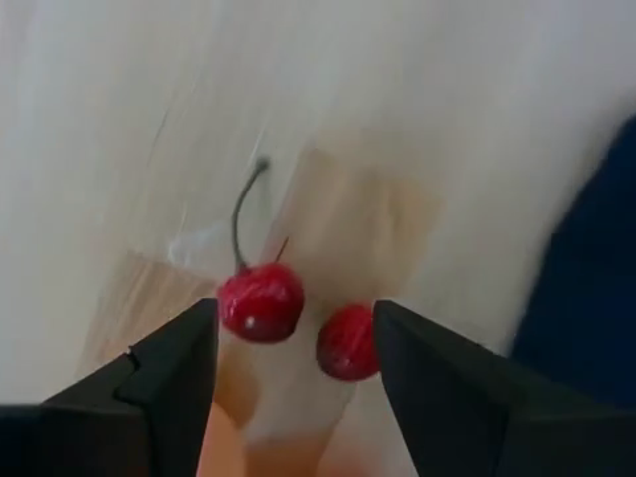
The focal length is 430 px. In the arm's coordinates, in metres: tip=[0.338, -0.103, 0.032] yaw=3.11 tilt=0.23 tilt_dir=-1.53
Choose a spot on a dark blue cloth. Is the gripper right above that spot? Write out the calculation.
Dark blue cloth: at (596, 337)
Spot straight below the gripper: (294, 304)
Offset right in the image ≈ 0.100 m
Offset up in the image ≈ -0.015 m
Image right, in the arm's axes = (cos(yaw), sin(yaw)) = (cos(3.11), sin(3.11)) = (-1.000, 0.032)
Image up, in the arm's axes = (-sin(yaw), cos(yaw)) = (-0.032, -1.000)
Move = offset right × image right + offset up × image up = 0.100 × (-1.000, 0.032) + (-0.015) × (-0.032, -1.000) = (-0.100, 0.018) m
Target = tip + move = (0.338, -0.103) + (-0.100, 0.018) = (0.238, -0.085) m
Length of the move = √((-0.100)² + 0.018²) = 0.102 m
Lined up (within 0.02 m)? 0.102 ≥ 0.02, so no
